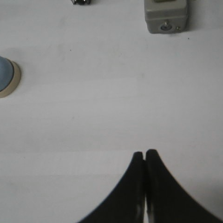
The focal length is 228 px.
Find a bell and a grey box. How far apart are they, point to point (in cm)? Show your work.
Bell: at (5, 76), depth ≈ 33.4 cm
Grey box: at (165, 16), depth ≈ 31.8 cm
Gap in the image plane ≈ 24.5 cm
Depth gap = 33.4 − 31.8 = 1.6 cm
Distance = √(gap in the image plane² + depth gap²) = √(24.5² + 1.6²) = 24.6 cm
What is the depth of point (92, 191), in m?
0.295
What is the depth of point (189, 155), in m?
0.295
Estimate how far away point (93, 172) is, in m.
0.302
